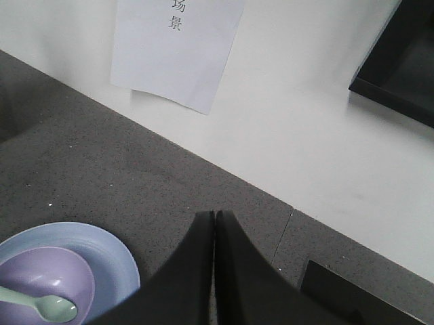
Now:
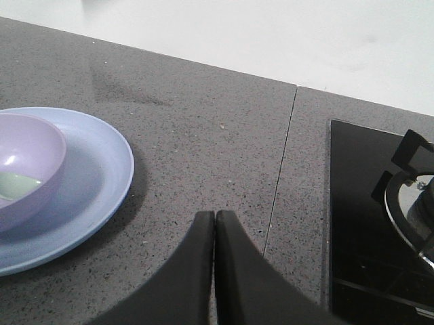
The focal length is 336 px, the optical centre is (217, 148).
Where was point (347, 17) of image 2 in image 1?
[341, 176]
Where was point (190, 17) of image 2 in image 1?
[215, 133]
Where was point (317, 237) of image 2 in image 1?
out of view
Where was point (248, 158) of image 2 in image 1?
hidden
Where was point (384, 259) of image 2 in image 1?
out of view
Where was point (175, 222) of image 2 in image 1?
out of view
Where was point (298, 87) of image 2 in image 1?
[293, 209]
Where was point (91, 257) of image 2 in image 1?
out of view
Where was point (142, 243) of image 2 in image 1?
out of view
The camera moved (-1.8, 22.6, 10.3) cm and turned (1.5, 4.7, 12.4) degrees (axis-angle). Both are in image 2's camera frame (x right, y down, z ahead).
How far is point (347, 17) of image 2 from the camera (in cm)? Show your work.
In image 1: (341, 176)
Lens distortion: small
With the camera's turn undone = (341, 176) rotated by (-1.5, -4.7, -12.4) degrees = (315, 160)
Disparity in y = 160 − 17 = 143 px
Pixels from centre = 160 − 148 = 12 px
Depth = (focal length × move down − pixels from centre × move ahead) ÷ disparity = (336 × 22.6 − 12 × 10.3) ÷ 143 = (7593.6 − 123.6) ÷ 143 = 7470 ÷ 143 = 52.2 cm
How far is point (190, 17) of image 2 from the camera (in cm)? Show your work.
In image 1: (215, 133)
Lens distortion: small
With the camera's turn undone = (215, 133) rotated by (-1.5, -4.7, -12.4) degrees = (185, 145)
Disparity in y = 145 − 17 = 128 px
Pixels from centre = 145 − 148 = -3 px
Depth = (focal length × move down − pixels from centre × move ahead) ÷ disparity = (336 × 22.6 − (-3) × 10.3) ÷ 128 = (7593.6 − (-30.9)) ÷ 128 = 7624.5 ÷ 128 = 59.6 cm
